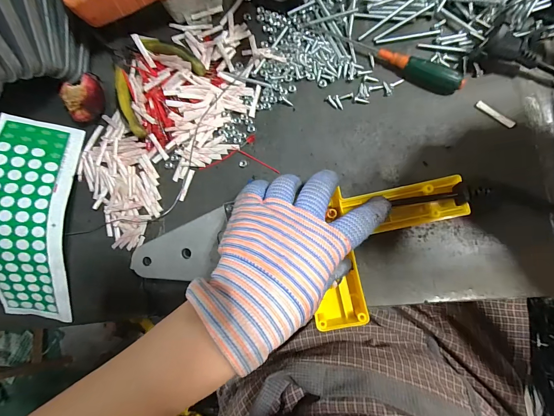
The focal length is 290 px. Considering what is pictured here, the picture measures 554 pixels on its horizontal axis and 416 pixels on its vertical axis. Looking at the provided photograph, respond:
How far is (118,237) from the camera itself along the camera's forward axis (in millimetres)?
303

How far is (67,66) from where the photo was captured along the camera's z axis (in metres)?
0.306

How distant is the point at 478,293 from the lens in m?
0.247

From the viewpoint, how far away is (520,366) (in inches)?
14.14

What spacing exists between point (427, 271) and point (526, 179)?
0.112 metres

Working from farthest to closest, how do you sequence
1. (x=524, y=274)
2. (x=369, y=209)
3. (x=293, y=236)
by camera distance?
(x=524, y=274) > (x=369, y=209) > (x=293, y=236)

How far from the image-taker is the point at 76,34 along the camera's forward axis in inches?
12.13

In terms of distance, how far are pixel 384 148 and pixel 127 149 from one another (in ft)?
0.840

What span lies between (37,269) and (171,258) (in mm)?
142

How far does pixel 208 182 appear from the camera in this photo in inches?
11.49

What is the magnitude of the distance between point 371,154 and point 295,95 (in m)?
0.092

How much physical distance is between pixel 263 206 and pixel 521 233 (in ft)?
0.721

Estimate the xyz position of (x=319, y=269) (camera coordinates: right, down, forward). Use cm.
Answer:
(2.7, 3.9, 18.7)

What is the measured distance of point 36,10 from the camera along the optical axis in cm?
26.6

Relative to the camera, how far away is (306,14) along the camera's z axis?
284 millimetres

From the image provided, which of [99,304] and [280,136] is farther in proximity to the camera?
[99,304]

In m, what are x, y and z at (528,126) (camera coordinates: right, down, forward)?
(0.213, -0.069, 0.248)

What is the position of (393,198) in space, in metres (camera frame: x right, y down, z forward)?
(0.097, -0.008, 0.243)

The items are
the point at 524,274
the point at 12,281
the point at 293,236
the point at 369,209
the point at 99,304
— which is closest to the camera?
the point at 293,236

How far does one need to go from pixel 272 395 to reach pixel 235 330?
206mm

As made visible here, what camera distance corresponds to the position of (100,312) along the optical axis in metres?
0.331

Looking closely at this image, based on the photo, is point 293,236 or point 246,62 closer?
point 293,236
